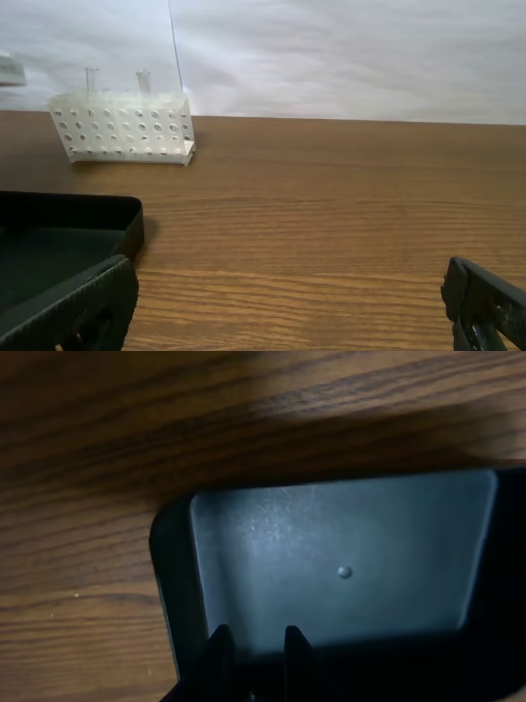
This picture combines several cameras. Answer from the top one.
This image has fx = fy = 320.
Centering the tool tip on the rack at pixel (125, 129) calls for a sideways translation of 25.1 centimetres to the left.
Projected onto the approach axis, the distance from the fingertips to the rack at pixel (125, 129) comes to 32.1 centimetres.
